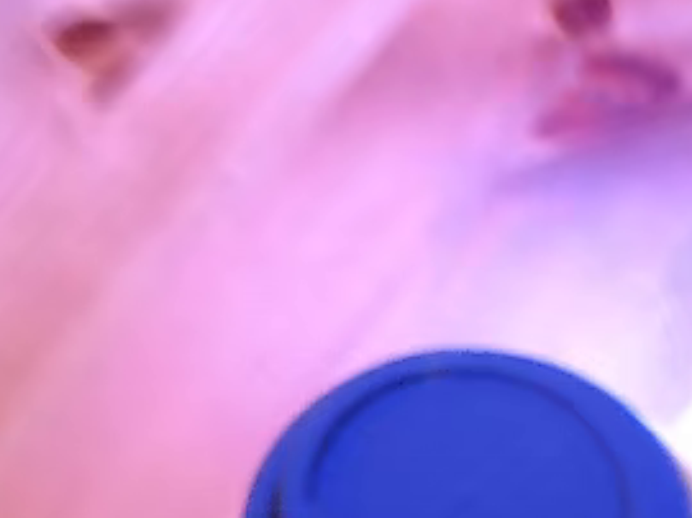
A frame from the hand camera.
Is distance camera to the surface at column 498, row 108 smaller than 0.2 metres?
no
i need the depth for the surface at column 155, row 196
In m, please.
about 0.262 metres
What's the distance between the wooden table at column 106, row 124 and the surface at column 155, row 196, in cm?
about 2.1 centimetres
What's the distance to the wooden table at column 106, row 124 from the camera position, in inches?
about 10.5 inches
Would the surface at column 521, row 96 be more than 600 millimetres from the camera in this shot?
no
